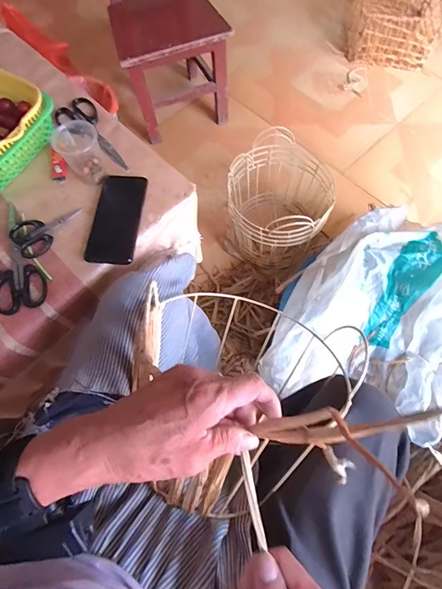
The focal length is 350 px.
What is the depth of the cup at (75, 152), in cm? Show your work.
Edge pixels: (59, 125), (105, 176)
Physical size ≈ 11.1 cm
Apparent size = sqrt((105 - 59)^2 + (176 - 125)^2) = 69 px
Depth = focal length * physical size / apparent size = 350 * 11.1 / 69 = 56.3 cm
